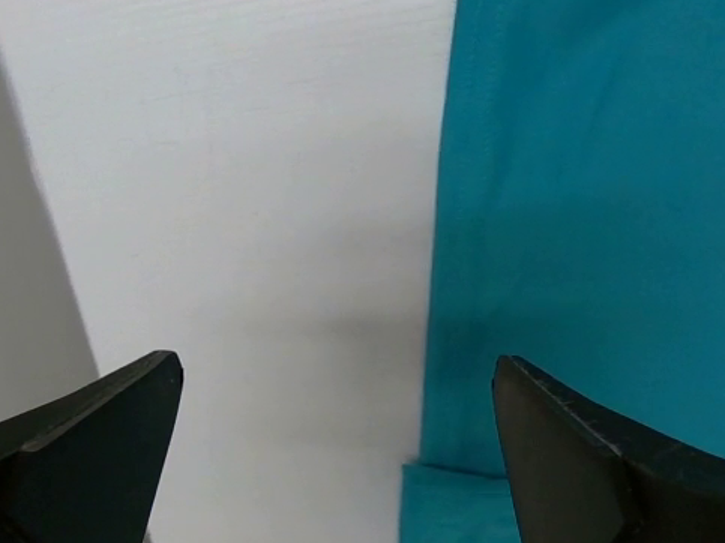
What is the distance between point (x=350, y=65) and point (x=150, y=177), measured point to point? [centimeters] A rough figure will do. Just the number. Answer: 11
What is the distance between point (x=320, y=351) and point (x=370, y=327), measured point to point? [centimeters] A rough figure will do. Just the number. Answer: 3
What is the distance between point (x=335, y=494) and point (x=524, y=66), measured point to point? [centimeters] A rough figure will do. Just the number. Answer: 22
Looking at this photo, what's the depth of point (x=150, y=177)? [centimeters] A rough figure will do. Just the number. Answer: 28
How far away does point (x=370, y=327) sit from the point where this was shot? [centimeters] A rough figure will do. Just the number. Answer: 27
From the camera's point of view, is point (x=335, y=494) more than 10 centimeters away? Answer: yep
